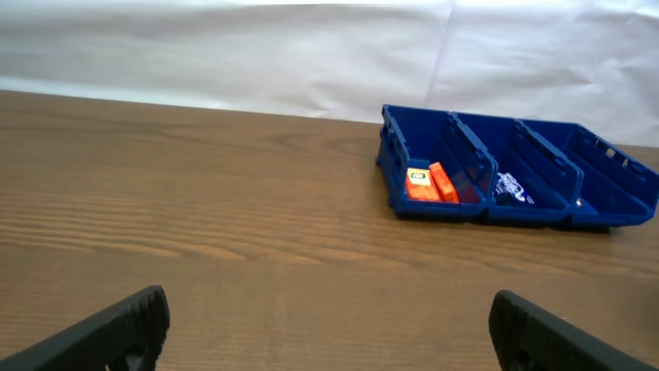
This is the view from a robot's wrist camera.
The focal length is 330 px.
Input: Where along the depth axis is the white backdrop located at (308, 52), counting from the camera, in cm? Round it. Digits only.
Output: 57
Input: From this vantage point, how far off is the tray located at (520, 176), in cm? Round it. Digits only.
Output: 46
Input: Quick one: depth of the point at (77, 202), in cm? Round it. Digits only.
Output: 36
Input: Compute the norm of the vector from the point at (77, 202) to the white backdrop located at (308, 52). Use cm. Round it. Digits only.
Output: 40
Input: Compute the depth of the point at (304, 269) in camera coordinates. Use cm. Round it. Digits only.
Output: 32
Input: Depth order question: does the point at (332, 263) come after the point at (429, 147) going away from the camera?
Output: No
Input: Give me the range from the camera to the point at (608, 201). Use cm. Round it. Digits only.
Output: 42
